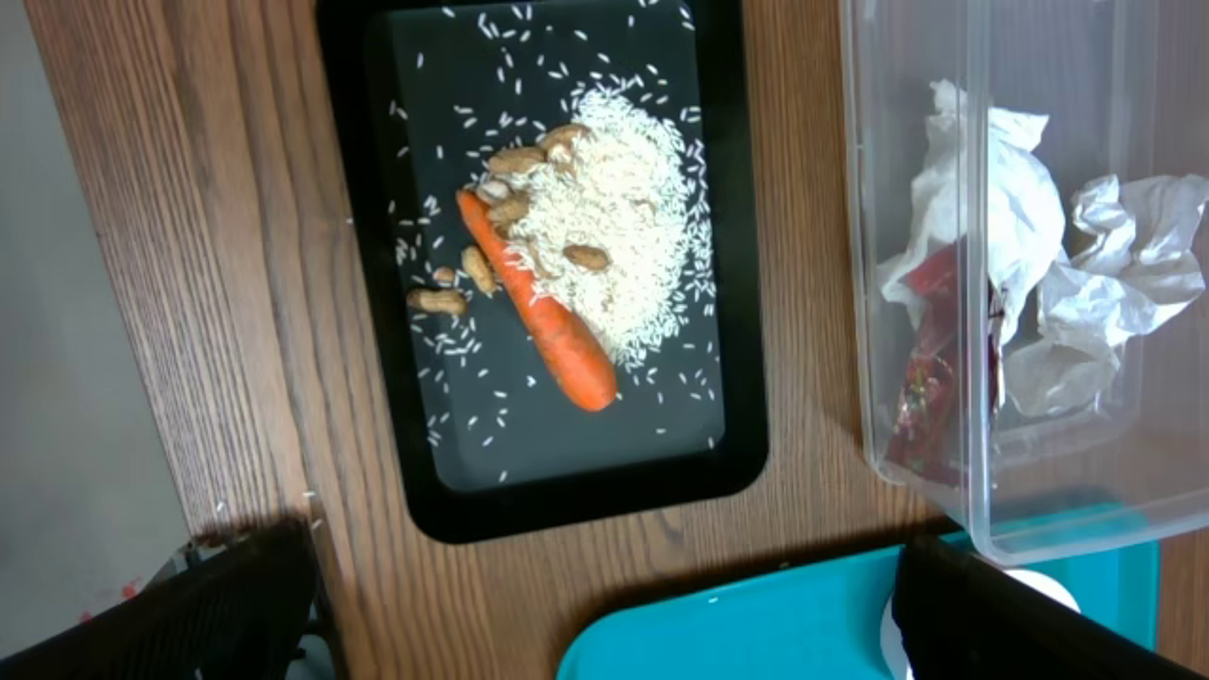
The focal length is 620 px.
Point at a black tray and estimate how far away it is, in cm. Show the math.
Position in the image: (673, 450)
Opposite edges: (366, 273), (754, 244)
Apparent span = sqrt((754 - 366)**2 + (273 - 244)**2) = 389 px
Real span ~ 20.4 cm
Distance = focal length * real span / apparent span = 620 * 20.4 / 389 = 32.5 cm
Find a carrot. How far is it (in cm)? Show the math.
Position in the image: (577, 361)
Opposite edges: (463, 191), (606, 405)
Apparent span = sqrt((606 - 463)**2 + (405 - 191)**2) = 257 px
Real span ~ 12.8 cm
Distance = focal length * real span / apparent span = 620 * 12.8 / 257 = 30.9 cm
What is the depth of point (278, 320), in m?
0.304
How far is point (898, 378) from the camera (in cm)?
34.7
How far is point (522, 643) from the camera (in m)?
0.362
